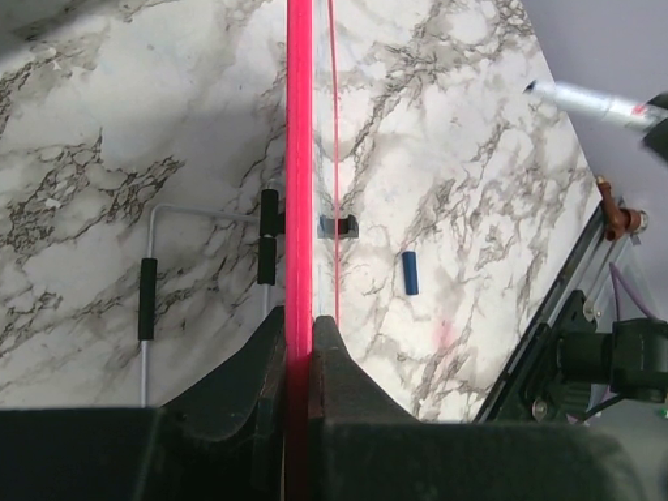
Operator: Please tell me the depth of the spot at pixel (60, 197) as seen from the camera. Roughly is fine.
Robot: 31cm.
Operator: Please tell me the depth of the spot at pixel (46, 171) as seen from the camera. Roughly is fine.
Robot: 30cm.
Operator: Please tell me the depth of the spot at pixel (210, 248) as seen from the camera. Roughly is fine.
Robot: 37cm.
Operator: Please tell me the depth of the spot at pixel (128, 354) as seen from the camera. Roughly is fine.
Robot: 32cm.
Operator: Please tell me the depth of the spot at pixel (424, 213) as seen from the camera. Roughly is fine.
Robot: 52cm.
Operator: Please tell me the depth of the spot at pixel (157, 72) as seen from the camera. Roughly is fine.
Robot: 35cm.
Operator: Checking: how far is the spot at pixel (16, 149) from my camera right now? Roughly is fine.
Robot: 29cm.
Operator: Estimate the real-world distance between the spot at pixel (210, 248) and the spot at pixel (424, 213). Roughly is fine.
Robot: 24cm.
